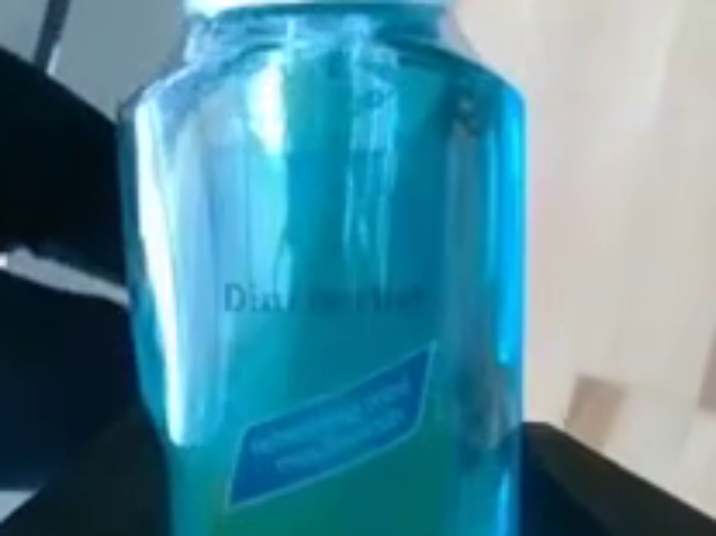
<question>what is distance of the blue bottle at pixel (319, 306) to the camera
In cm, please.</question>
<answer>8.6</answer>
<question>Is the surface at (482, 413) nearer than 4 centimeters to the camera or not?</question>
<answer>nope</answer>
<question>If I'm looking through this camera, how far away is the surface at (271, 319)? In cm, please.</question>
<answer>8.6</answer>
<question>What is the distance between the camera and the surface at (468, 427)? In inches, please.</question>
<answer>3.5</answer>
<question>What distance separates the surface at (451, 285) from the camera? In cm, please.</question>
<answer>8.9</answer>
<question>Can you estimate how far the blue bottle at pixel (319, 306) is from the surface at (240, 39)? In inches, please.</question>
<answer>0.8</answer>
